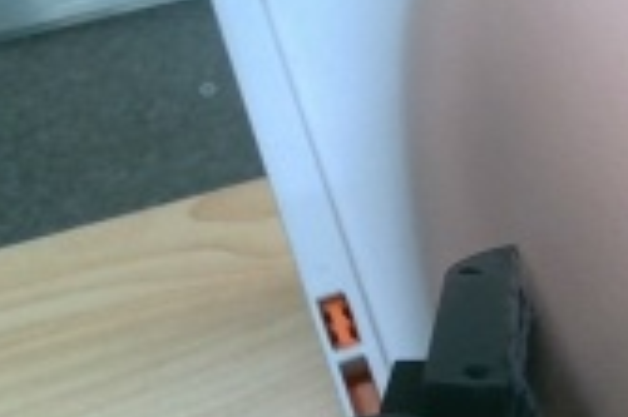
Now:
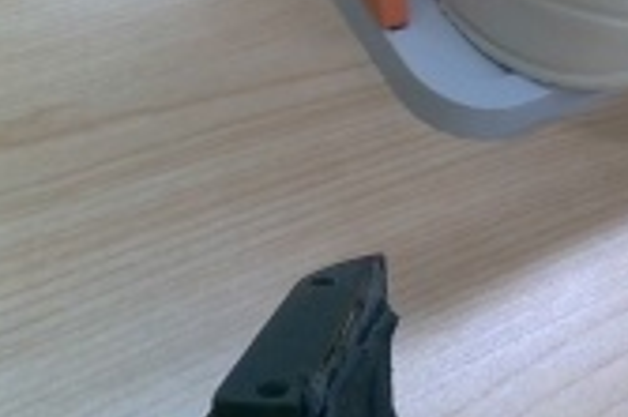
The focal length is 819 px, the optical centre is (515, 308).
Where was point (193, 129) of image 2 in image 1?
out of view
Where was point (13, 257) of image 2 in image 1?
out of view
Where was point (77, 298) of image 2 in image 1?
out of view
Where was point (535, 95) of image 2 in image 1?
out of view
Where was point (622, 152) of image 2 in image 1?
out of view
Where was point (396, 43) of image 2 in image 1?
out of view
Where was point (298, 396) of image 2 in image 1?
on the gripper
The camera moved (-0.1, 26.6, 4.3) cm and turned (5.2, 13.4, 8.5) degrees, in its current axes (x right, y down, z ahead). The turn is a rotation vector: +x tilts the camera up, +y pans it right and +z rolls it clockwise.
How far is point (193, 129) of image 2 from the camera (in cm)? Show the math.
Same point in image 1: out of view, so can't triangulate
Depth by eye ≈ 18.5 cm
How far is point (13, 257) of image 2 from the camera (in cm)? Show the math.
Same point in image 1: out of view, so can't triangulate
Depth by eye ≈ 16.2 cm
